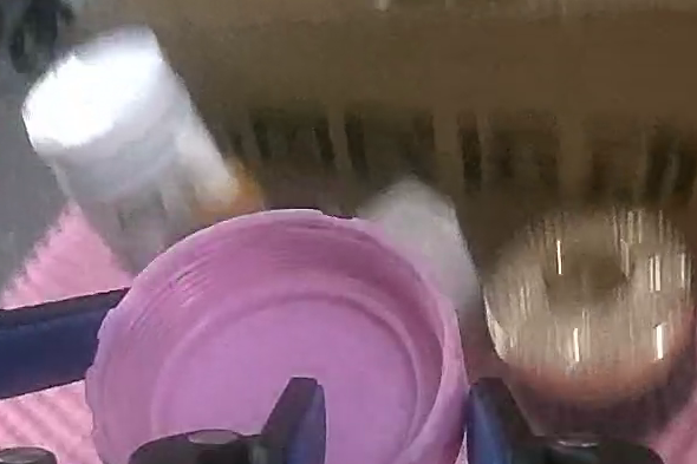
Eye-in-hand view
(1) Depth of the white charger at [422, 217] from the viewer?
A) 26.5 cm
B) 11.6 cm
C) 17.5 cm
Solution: A) 26.5 cm
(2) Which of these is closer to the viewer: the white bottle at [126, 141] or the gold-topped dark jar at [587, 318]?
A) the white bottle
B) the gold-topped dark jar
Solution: B) the gold-topped dark jar
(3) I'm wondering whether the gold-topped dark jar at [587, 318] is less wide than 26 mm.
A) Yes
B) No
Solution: B) No
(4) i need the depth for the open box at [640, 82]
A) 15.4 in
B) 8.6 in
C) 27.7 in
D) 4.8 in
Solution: B) 8.6 in
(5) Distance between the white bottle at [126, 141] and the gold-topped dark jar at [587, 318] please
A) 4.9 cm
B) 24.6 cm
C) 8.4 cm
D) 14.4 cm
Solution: D) 14.4 cm
